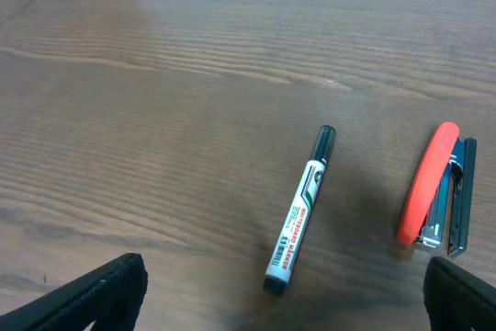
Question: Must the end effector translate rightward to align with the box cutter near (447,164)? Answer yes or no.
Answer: Yes

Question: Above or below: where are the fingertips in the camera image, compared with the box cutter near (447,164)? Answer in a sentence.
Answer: The fingertips appear below the box cutter near (447,164) in the camera image.

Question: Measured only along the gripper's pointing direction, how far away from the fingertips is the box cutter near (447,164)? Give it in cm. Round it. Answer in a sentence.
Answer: The forward offset of the box cutter near (447,164) from the gripper's fingertips along the gripper's pointing direction is 12 cm.

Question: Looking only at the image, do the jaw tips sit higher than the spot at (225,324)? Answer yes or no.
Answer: Yes.

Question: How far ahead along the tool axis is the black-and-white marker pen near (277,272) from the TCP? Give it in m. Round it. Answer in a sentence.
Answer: The approach depth from the fingertips to the black-and-white marker pen near (277,272) is about 0.07 m.

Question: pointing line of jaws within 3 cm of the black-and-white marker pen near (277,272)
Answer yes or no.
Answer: No

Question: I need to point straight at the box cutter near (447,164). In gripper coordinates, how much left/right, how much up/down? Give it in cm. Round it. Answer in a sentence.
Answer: The in-plane displacement from the gripper axis to the box cutter near (447,164) amounts to 12 cm to the right and 2 cm down.

